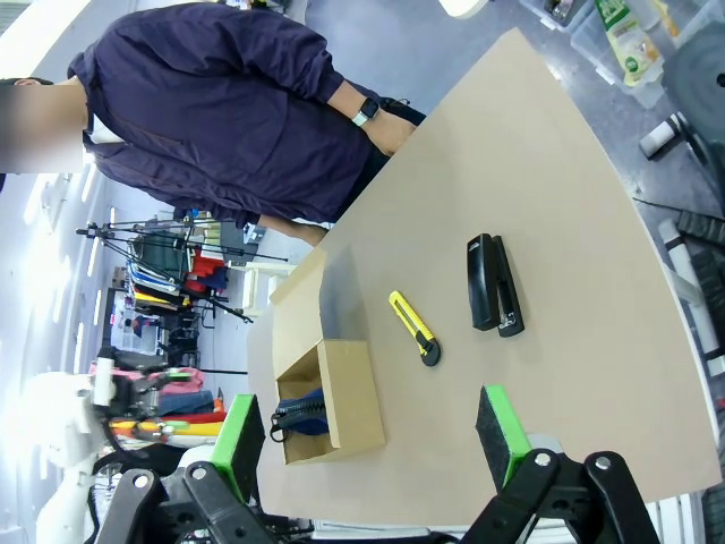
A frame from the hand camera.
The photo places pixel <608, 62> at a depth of 1024 mm.
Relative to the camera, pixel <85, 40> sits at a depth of 3445 mm.
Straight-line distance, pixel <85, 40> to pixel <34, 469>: 5093 mm.
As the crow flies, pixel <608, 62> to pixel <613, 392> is 1198 mm.
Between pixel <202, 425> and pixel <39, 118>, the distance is 1808 mm.
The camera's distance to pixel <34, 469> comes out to 3320 mm.
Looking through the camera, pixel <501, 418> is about 125 mm away.
